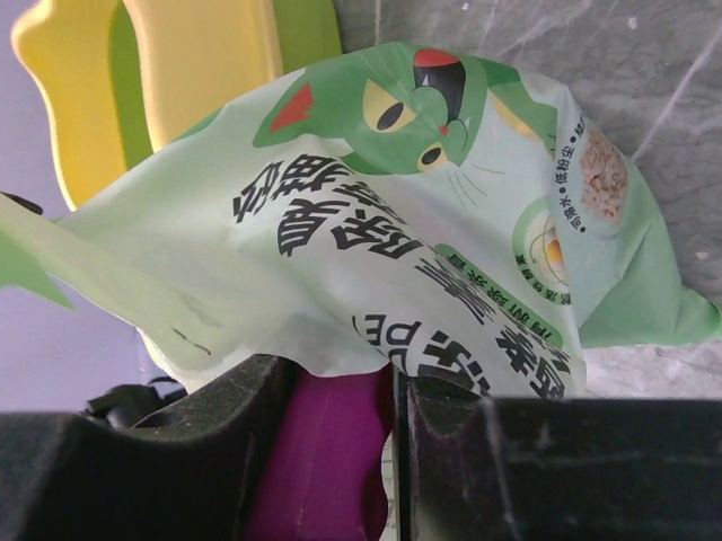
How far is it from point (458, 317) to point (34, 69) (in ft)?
1.416

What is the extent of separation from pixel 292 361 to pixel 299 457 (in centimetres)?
2.6

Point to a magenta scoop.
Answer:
(323, 462)

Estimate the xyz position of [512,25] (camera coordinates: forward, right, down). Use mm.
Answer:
(255, 80, -130)

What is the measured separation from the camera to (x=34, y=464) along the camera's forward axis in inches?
1.30

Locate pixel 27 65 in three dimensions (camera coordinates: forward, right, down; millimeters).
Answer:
(394, -268, -165)

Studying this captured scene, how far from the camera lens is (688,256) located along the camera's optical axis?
216 millimetres

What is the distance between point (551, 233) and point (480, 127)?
0.144ft

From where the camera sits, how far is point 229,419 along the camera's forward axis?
0.247 feet

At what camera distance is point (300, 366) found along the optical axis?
0.117 metres

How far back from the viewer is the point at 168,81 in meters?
0.255

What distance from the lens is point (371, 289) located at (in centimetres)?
13.4

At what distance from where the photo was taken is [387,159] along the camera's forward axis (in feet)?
0.617

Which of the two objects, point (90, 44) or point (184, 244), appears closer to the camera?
point (184, 244)

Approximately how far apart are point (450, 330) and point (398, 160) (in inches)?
3.28

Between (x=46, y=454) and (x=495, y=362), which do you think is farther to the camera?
(x=495, y=362)

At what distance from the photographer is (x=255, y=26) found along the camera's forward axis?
0.270 meters

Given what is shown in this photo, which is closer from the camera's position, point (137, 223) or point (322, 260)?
point (322, 260)
